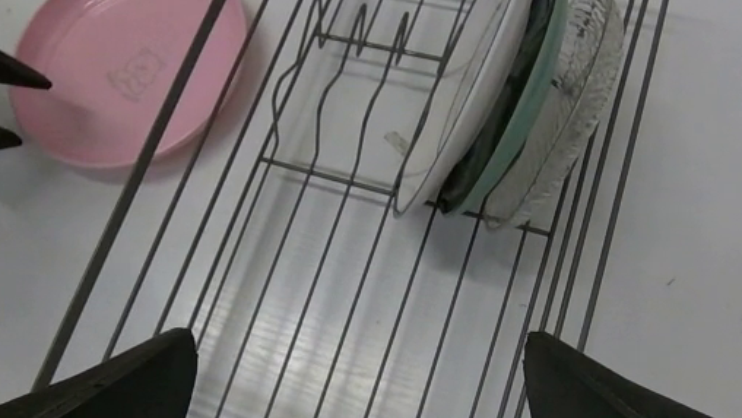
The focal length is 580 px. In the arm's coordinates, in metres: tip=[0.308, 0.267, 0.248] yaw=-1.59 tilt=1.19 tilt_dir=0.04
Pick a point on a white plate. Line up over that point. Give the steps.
White plate: at (484, 62)
Where the gripper would land: (432, 411)
Error right in the image ≈ 0.040 m
Error up in the image ≈ 0.135 m
Image right, in the arm's axes = (cos(yaw), sin(yaw)) = (cos(-1.59), sin(-1.59)) = (-0.019, -1.000)
Image up, in the arm's axes = (-sin(yaw), cos(yaw)) = (1.000, -0.019)
Move = error right · image right + error up · image up = 0.040 · (-0.019, -1.000) + 0.135 · (1.000, -0.019) = (0.134, -0.043) m
New position = tip + move = (0.308, 0.267) + (0.134, -0.043) = (0.442, 0.224) m
Distance to move = √(0.134² + (-0.043)²) = 0.141 m
Lined up to begin with (within 0.02 m)? 0.141 ≥ 0.02, so no
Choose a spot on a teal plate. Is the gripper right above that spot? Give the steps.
Teal plate: at (530, 85)
Where the gripper would land: (432, 411)
Error right in the image ≈ 0.061 m
Error up in the image ≈ 0.135 m
Image right, in the arm's axes = (cos(yaw), sin(yaw)) = (cos(-1.59), sin(-1.59)) = (-0.019, -1.000)
Image up, in the arm's axes = (-sin(yaw), cos(yaw)) = (1.000, -0.019)
Move = error right · image right + error up · image up = 0.061 · (-0.019, -1.000) + 0.135 · (1.000, -0.019) = (0.134, -0.064) m
New position = tip + move = (0.308, 0.267) + (0.134, -0.064) = (0.442, 0.203) m
Distance to move = √(0.134² + (-0.064)²) = 0.148 m
Lined up (within 0.02 m)? 0.148 ≥ 0.02, so no
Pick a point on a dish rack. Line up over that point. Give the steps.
Dish rack: at (281, 290)
Where the gripper would land: (432, 411)
Error right in the image ≈ -0.102 m
Error up in the image ≈ 0.083 m
Image right, in the arm's axes = (cos(yaw), sin(yaw)) = (cos(-1.59), sin(-1.59)) = (-0.019, -1.000)
Image up, in the arm's axes = (-sin(yaw), cos(yaw)) = (1.000, -0.019)
Move = error right · image right + error up · image up = -0.102 · (-0.019, -1.000) + 0.083 · (1.000, -0.019) = (0.085, 0.100) m
New position = tip + move = (0.308, 0.267) + (0.085, 0.100) = (0.393, 0.367) m
Distance to move = √(0.085² + 0.100²) = 0.131 m
Lined up to begin with (within 0.02 m)? 0.131 ≥ 0.02, so no
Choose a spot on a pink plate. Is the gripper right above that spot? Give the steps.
Pink plate: at (127, 56)
Where the gripper would land: (432, 411)
Error right in the image ≈ -0.241 m
Error up in the image ≈ 0.285 m
Image right, in the arm's axes = (cos(yaw), sin(yaw)) = (cos(-1.59), sin(-1.59)) = (-0.019, -1.000)
Image up, in the arm's axes = (-sin(yaw), cos(yaw)) = (1.000, -0.019)
Move = error right · image right + error up · image up = -0.241 · (-0.019, -1.000) + 0.285 · (1.000, -0.019) = (0.290, 0.236) m
New position = tip + move = (0.308, 0.267) + (0.290, 0.236) = (0.598, 0.503) m
Distance to move = √(0.290² + 0.236²) = 0.374 m
Lined up (within 0.02 m)? 0.374 ≥ 0.02, so no
